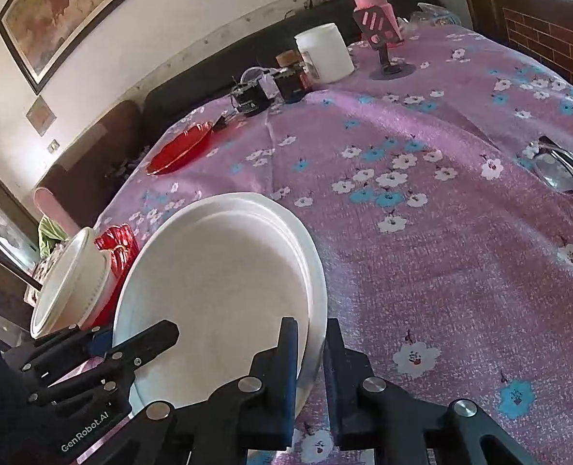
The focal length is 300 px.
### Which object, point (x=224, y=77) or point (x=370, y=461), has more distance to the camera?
point (x=224, y=77)

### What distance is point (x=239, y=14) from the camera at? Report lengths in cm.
143.4

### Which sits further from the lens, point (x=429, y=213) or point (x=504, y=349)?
point (x=429, y=213)

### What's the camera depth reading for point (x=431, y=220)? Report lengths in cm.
20.7

